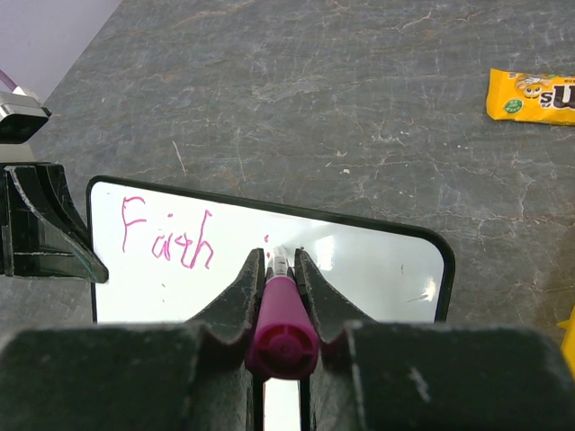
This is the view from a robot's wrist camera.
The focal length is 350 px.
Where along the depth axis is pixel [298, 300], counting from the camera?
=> approx. 9.2 cm
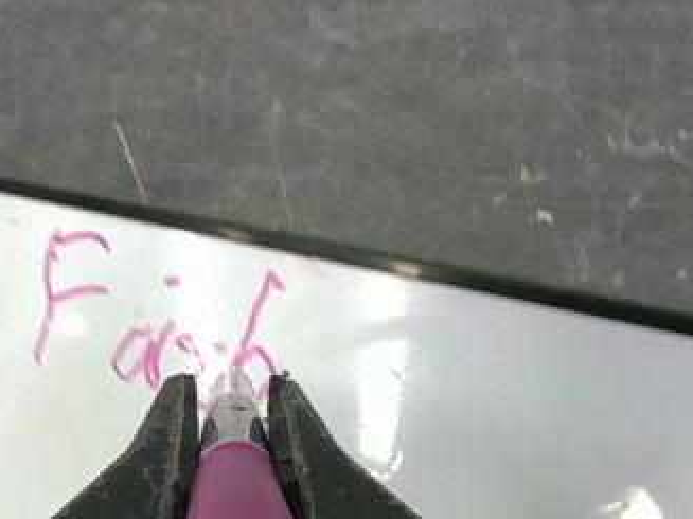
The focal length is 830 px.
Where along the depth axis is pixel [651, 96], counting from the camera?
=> approx. 42.4 cm
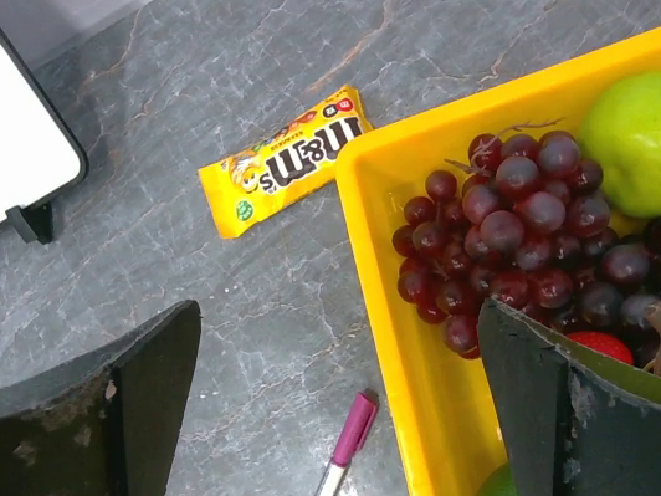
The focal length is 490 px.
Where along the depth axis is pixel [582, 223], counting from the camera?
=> approx. 23.4 cm
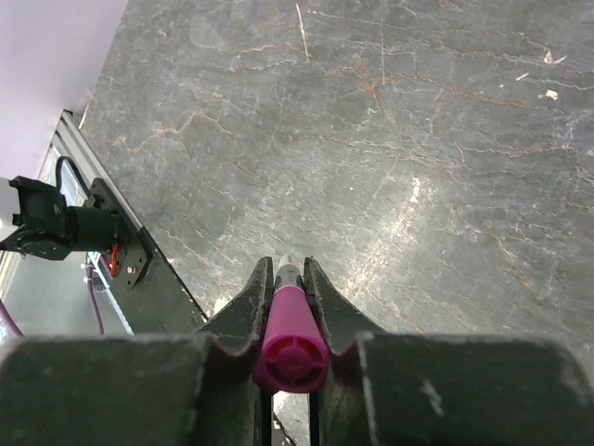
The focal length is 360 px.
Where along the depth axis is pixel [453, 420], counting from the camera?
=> approx. 3.1 cm
